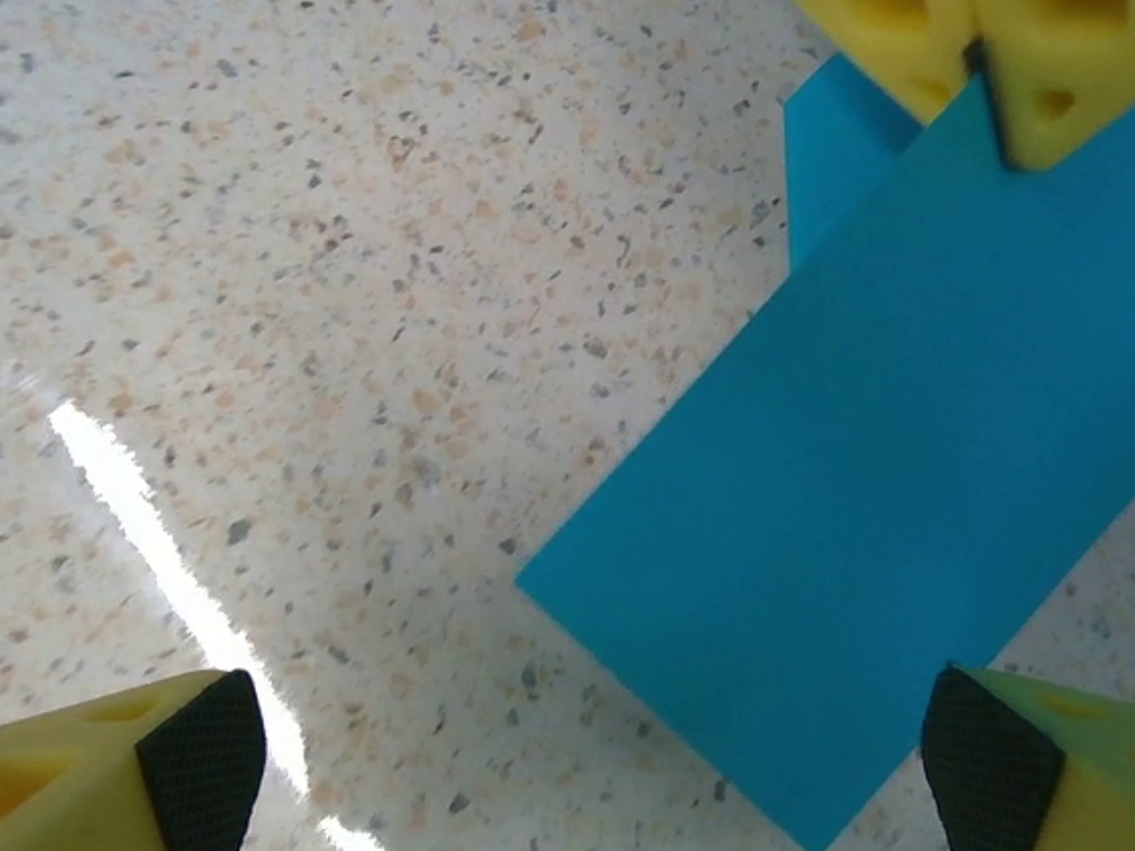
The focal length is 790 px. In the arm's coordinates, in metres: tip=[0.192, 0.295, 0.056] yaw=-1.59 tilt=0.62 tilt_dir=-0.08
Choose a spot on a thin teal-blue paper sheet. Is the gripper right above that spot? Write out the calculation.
Thin teal-blue paper sheet: at (987, 355)
Going straight down, the gripper lands at: (579, 654)
Gap right in the picture ~ 0.052 m
Gap up in the picture ~ 0.043 m
Picture right, in the arm's axes = (cos(yaw), sin(yaw)) = (cos(-1.59), sin(-1.59)) = (-0.019, -1.000)
Picture up, in the arm's axes = (-sin(yaw), cos(yaw)) = (1.000, -0.019)
Move = gap right * picture right + gap up * picture up = 0.052 * (-0.019, -1.000) + 0.043 * (1.000, -0.019) = (0.042, -0.053) m
New position = tip + move = (0.192, 0.295) + (0.042, -0.053) = (0.234, 0.242) m
Distance to move = sqrt(0.042**2 + (-0.053)**2) = 0.068 m
Lined up (within 0.02 m)? 0.068 >= 0.02, so no
